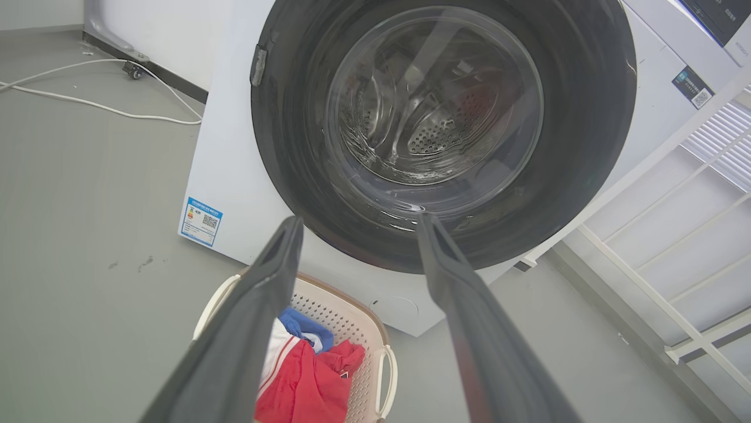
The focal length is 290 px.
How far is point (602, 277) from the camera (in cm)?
162.1
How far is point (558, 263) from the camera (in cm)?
159.5
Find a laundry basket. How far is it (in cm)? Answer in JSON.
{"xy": [327, 306], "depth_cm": 56.1}
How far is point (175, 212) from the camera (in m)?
0.661
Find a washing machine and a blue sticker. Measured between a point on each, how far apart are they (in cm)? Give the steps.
Washing machine: pixel (467, 110), depth ≈ 43.6 cm
Blue sticker: pixel (202, 219), depth ≈ 56.1 cm
Offset across the image ≈ 50.9 cm
Depth offset = 56.1 − 43.6 = 12.5 cm
Straight-line distance = √(offset across the image² + depth offset²) = √(50.9² + 12.5²) = 52.4 cm
